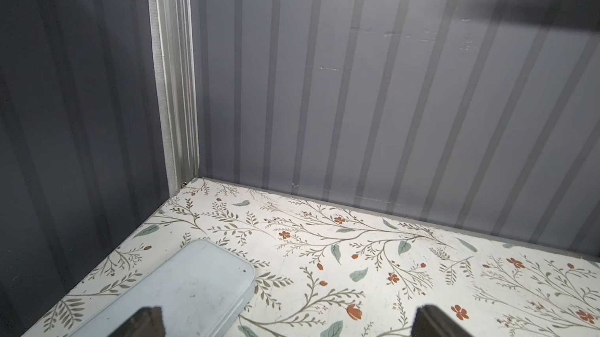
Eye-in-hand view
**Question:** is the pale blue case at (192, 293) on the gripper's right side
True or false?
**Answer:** false

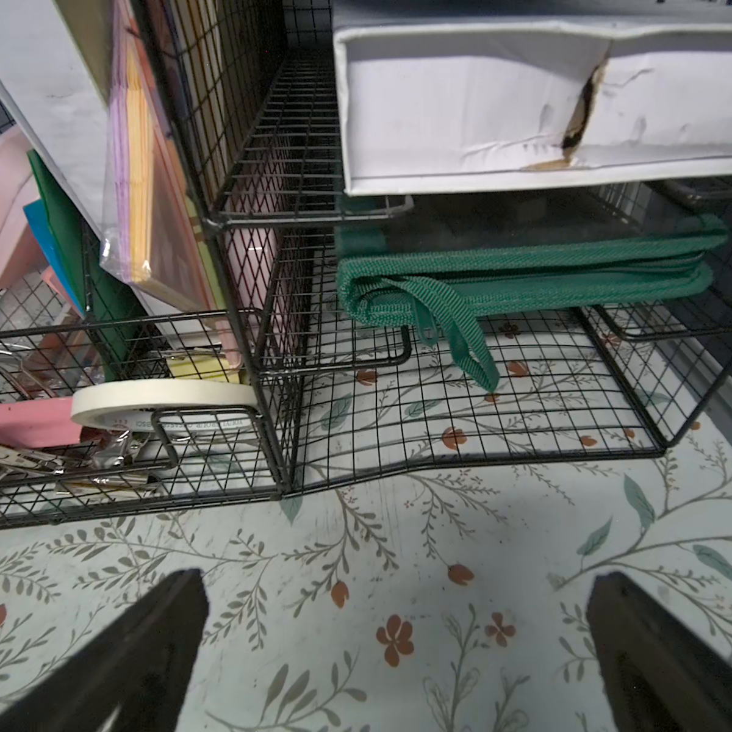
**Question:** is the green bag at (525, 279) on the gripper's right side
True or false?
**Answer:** true

